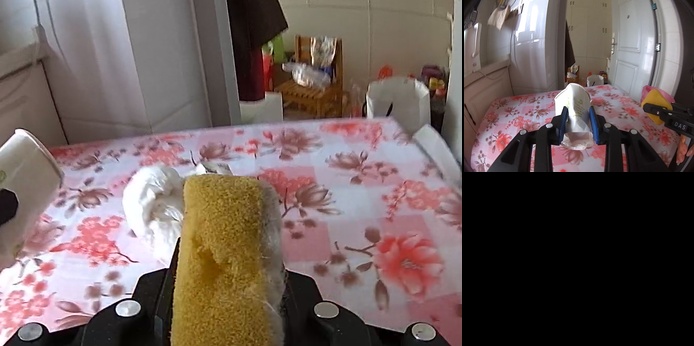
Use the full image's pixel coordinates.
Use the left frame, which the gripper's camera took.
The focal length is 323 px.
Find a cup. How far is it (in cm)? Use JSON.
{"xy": [13, 184], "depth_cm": 16.6}
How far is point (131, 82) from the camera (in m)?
0.55
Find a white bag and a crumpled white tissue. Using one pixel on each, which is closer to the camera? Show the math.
White bag: at (398, 101), depth ≈ 136.4 cm
Crumpled white tissue: at (155, 205), depth ≈ 29.6 cm
Depths: 29.6 < 136.4
Answer: crumpled white tissue
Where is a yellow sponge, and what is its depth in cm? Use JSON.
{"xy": [223, 285], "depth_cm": 7.8}
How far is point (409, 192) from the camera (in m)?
0.34
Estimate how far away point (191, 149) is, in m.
0.50
